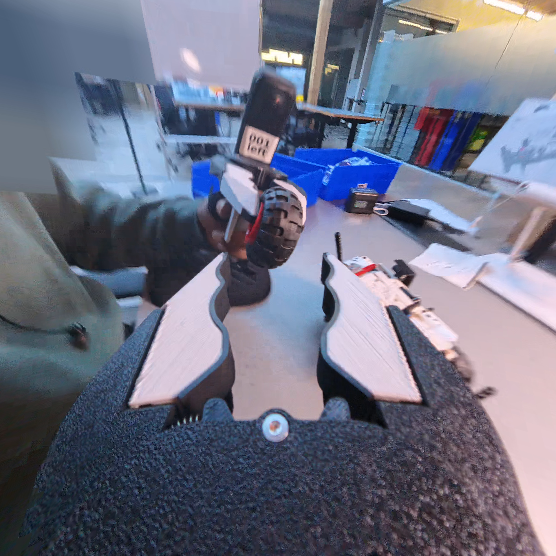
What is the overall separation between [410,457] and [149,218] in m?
0.372

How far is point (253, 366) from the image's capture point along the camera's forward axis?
27.4 cm

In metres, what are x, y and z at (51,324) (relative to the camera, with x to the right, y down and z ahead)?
(-0.206, 0.042, 0.213)

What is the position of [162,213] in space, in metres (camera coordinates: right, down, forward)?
(-0.159, -0.089, 0.321)

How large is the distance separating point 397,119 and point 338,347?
6.301m

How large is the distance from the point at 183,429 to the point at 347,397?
0.145 ft

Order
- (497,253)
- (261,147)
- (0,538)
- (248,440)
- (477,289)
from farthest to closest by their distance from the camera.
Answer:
(497,253)
(477,289)
(261,147)
(0,538)
(248,440)

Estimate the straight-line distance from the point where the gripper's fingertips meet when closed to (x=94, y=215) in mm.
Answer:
314

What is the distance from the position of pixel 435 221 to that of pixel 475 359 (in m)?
0.458

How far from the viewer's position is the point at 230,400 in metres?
0.239

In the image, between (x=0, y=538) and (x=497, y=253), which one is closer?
(x=0, y=538)

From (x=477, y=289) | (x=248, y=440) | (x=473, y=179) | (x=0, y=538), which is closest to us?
(x=248, y=440)

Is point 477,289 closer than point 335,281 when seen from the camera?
No

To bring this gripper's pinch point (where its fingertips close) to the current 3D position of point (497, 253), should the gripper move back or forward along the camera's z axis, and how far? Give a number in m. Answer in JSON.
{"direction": "forward", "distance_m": 0.373}

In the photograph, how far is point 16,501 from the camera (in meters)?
0.145

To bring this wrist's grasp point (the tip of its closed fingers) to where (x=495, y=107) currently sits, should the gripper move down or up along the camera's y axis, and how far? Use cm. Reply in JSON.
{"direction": "up", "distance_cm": 237.2}

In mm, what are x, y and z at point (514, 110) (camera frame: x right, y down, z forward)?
(3125, -2220, 3086)

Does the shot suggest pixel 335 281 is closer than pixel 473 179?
Yes

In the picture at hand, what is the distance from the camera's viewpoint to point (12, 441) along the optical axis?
0.146 meters

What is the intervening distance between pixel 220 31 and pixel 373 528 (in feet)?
9.047

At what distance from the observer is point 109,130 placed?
14.305ft

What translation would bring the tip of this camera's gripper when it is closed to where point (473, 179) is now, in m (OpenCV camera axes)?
(3.119, -1.565, 3.572)

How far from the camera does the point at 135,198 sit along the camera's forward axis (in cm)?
34.3

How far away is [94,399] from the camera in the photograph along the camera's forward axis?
2.39 inches

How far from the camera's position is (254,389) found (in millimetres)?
254

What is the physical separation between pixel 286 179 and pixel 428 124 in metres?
5.549

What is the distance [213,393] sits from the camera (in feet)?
0.228
